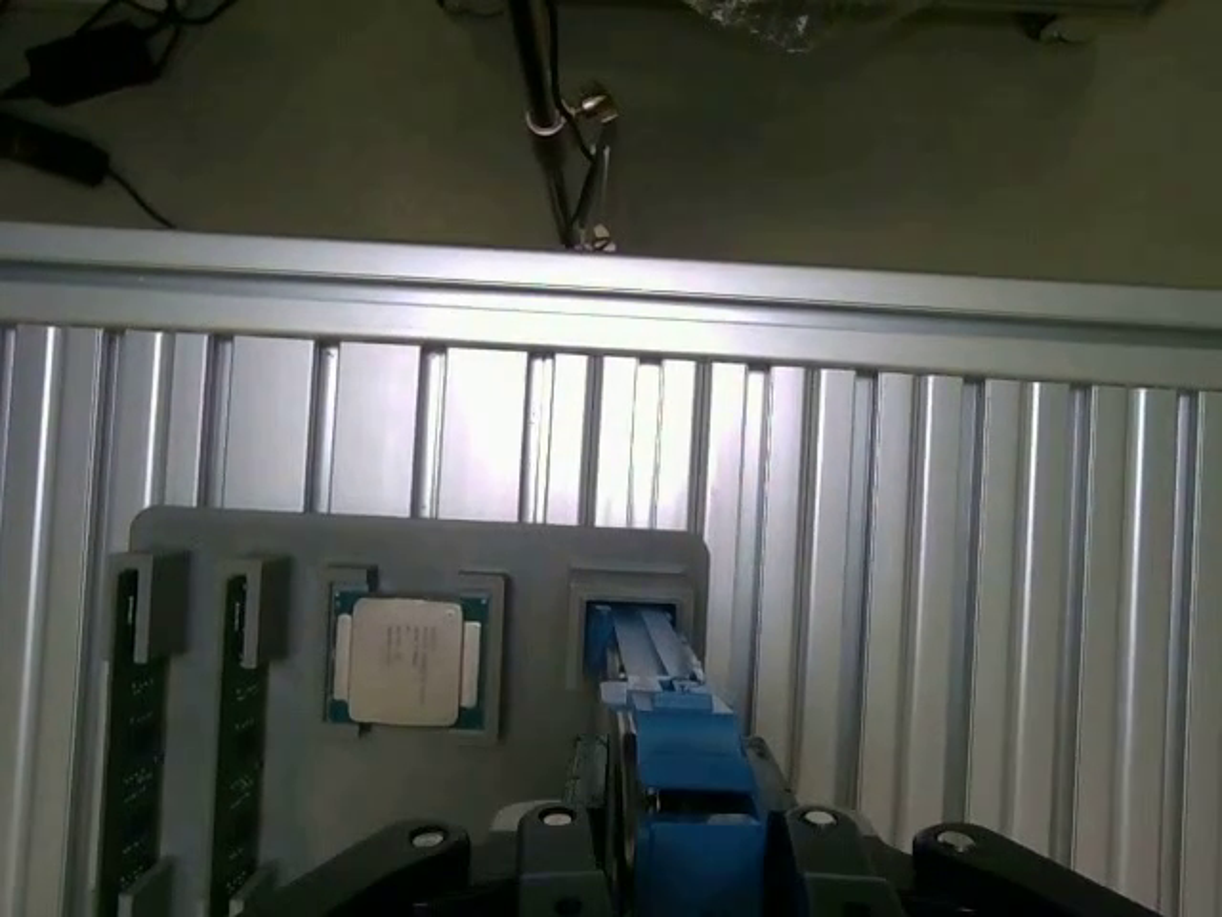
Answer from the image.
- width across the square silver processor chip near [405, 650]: 4 centimeters
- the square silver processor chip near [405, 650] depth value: 25 centimeters
